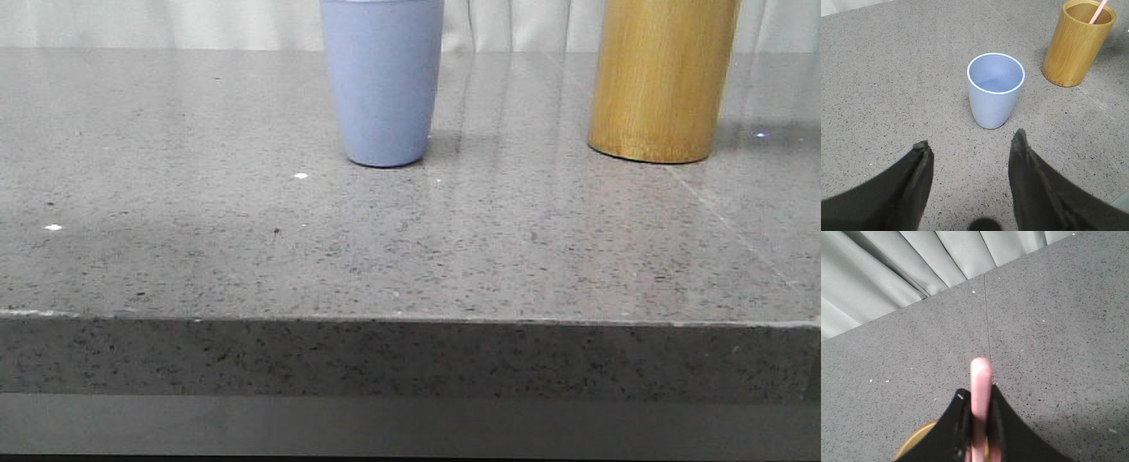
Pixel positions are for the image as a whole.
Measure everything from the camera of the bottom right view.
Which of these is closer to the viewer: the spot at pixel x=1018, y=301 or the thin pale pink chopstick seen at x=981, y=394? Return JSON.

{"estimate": "thin pale pink chopstick seen at x=981, y=394"}

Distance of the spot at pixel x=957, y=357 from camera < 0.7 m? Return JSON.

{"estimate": true}

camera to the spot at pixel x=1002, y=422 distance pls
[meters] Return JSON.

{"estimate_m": 0.081}

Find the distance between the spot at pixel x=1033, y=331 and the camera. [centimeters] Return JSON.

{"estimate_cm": 35.9}

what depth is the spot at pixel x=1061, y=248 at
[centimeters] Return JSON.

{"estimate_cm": 44.8}

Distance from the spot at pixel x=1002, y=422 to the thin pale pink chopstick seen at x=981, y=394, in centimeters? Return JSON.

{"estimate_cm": 1.2}

